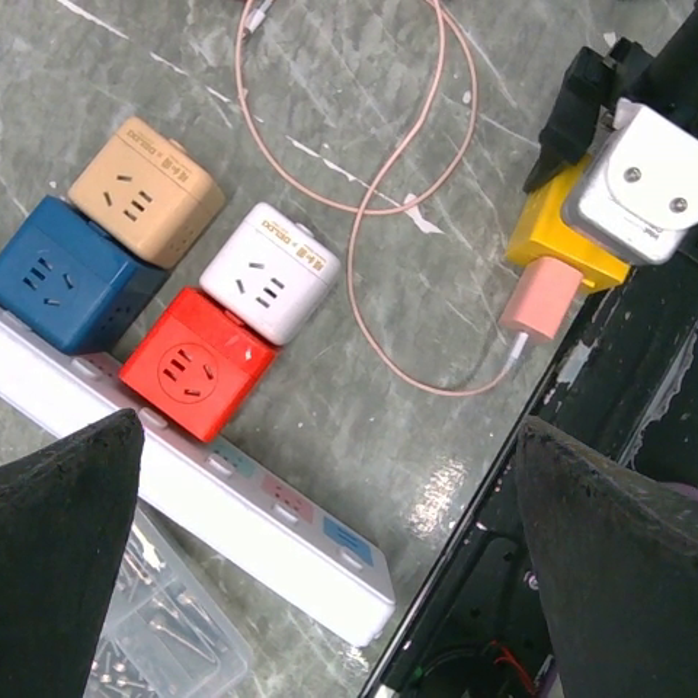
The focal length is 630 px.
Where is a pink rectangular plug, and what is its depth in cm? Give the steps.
Location: (550, 279)
Edge pixels: (525, 332), (561, 260)
Size in the image = √((561 − 525)² + (332 − 260)²) = 80 px
Real size ≈ 4.6 cm
Depth = focal length × real size / size in the image = 630 × 4.6 / 80 = 36.2 cm
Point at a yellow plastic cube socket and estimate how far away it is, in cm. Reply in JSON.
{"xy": [543, 239], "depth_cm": 34.6}
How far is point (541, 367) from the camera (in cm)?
40.4
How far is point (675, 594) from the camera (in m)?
0.075
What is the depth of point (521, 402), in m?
0.402
